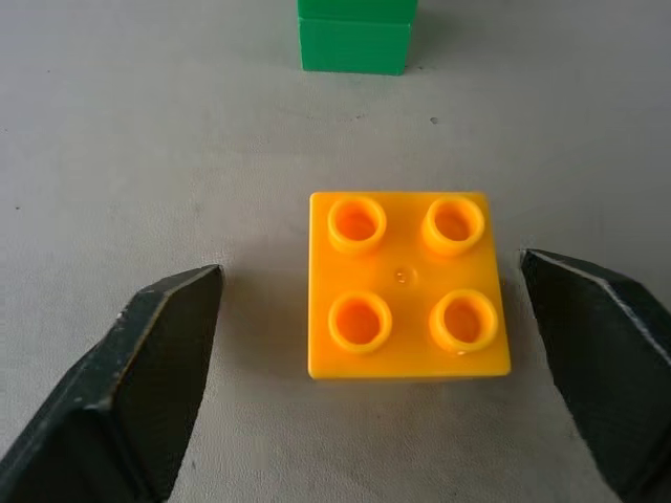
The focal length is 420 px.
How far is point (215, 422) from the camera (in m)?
0.091
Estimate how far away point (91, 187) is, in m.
0.115
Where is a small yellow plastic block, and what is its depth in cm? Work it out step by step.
Position in the image: (406, 306)
Endpoints: (309, 286), (499, 286)
Size in pixels = 499 - 309 = 190 px
Actual size ≈ 3.7 cm
Depth = focal length · actual size / size in pixels = 420 · 3.7 / 190 = 8.2 cm
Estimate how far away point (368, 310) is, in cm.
7.8
